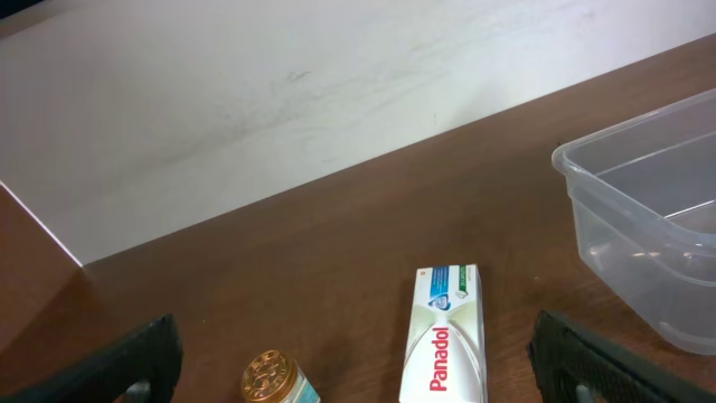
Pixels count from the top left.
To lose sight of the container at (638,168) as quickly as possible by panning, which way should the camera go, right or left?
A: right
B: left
B
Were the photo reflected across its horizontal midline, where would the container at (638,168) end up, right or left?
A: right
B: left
A
